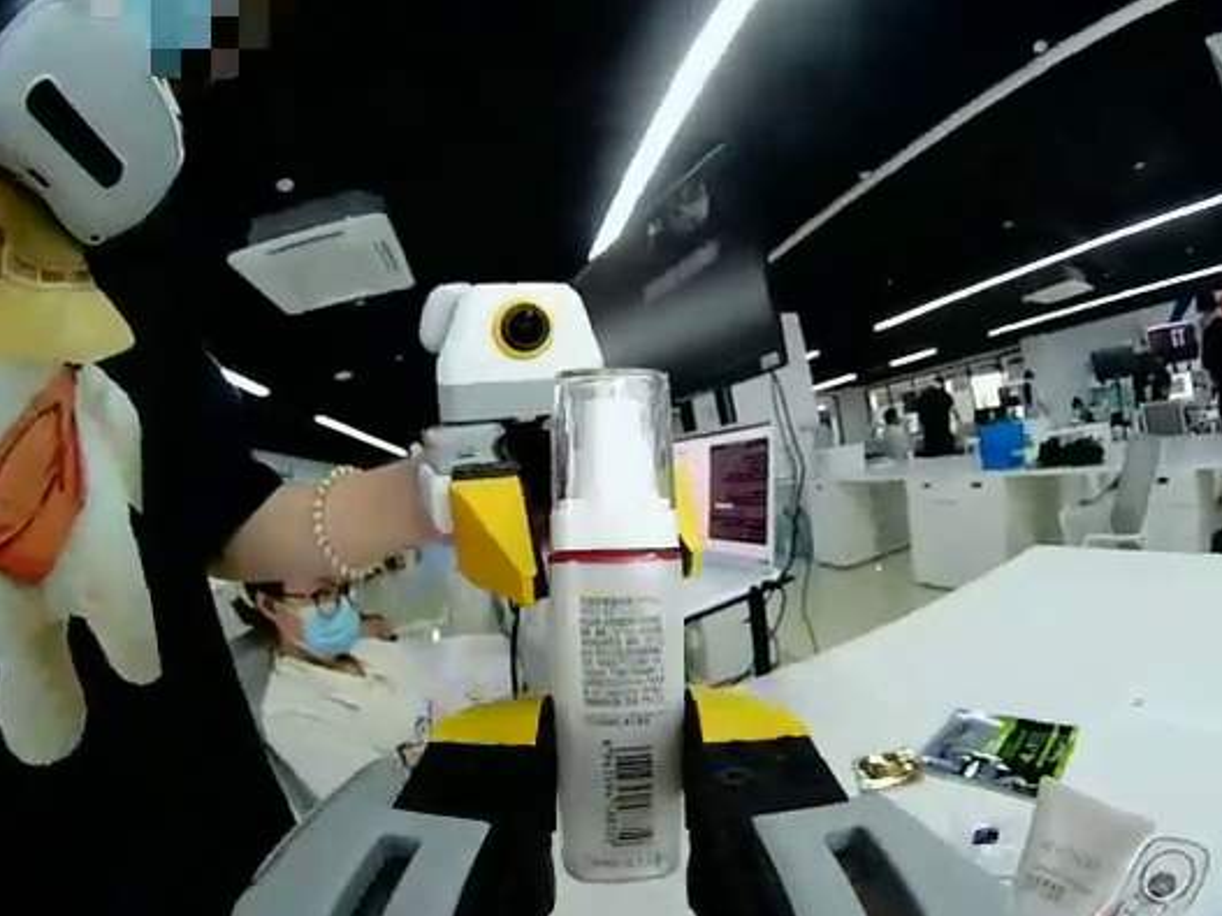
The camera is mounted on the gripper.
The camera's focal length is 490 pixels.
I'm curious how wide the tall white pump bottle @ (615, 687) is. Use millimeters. 27 mm
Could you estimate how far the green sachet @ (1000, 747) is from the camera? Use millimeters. 318 mm
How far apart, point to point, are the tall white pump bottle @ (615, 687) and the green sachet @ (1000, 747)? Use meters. 0.49 m
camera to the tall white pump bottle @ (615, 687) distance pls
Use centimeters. 10 cm
